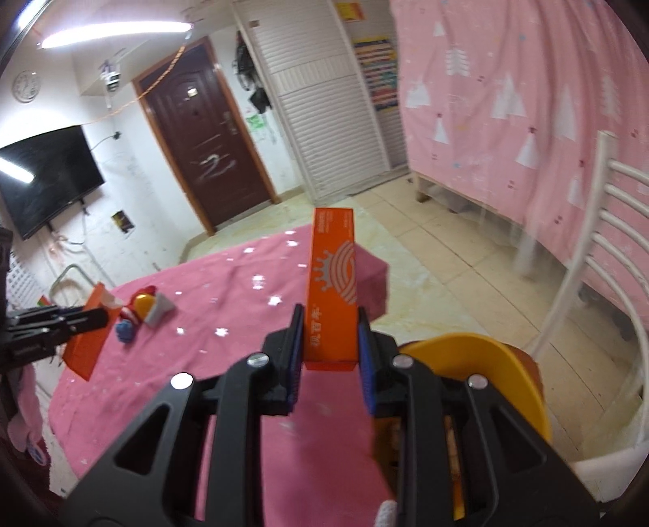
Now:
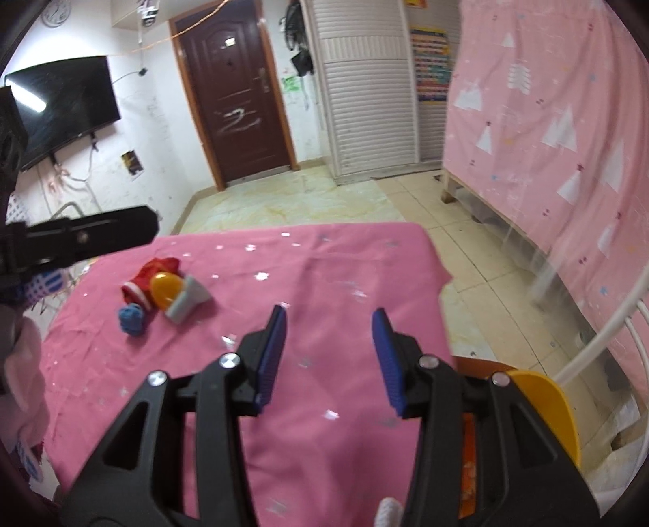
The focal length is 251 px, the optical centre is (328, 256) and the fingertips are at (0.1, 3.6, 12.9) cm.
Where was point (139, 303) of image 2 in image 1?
[129, 319]
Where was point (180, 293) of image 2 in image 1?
[153, 306]
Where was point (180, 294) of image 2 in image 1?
[153, 307]
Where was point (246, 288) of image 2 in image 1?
[196, 296]
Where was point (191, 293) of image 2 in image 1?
[160, 304]
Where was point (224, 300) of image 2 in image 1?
[184, 307]
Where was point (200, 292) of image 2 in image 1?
[166, 303]
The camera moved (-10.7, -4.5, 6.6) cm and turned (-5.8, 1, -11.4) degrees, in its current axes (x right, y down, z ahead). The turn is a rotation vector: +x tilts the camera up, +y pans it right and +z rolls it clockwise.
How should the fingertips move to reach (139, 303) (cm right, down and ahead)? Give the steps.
In image 1: (129, 319)
Lens distortion: significant, but it mostly cancels in the depth
With the camera's turn undone = (129, 319) rotated by (5.8, -1, 11.4) degrees = (118, 253)
Shift in y = 253 - 303 = -50 px
Pixels from centre = 253 - 256 = -3 px
Depth = (focal length × move down - pixels from centre × move ahead) / shift = (251 × (-4.5) - (-3) × 6.6) / (-50) = (-1129.5 - (-19.8)) / (-50) = -1109.7 / (-50) = 22.2 cm
Right of the camera ≈ -21.5 cm
Down from the camera ≈ 5.4 cm
From the fingertips = (right, down, depth) - fingertips = (-21.5, 5.4, 22.2) - (0.1, 3.6, 12.9) = (-21.6, 1.8, 9.3) cm
If I closed now, would that point be between the fingertips? no
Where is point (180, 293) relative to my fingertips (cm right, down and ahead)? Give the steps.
In image 1: (153, 306)
Lens distortion: significant, but it mostly cancels in the depth
With the camera's turn undone = (153, 306) rotated by (5.8, -1, 11.4) degrees = (144, 245)
Shift in y = 245 - 293 = -48 px
Pixels from centre = 245 - 256 = -11 px
Depth = (focal length × move down - pixels from centre × move ahead) / shift = (251 × (-4.5) - (-11) × 6.6) / (-48) = (-1129.5 - (-72.6)) / (-48) = -1056.9 / (-48) = 22.0 cm
Right of the camera ≈ -14.9 cm
Down from the camera ≈ 3.8 cm
From the fingertips = (right, down, depth) - fingertips = (-14.9, 3.8, 22.0) - (0.1, 3.6, 12.9) = (-15.0, 0.2, 9.1) cm
If I closed now, would that point be between the fingertips? no
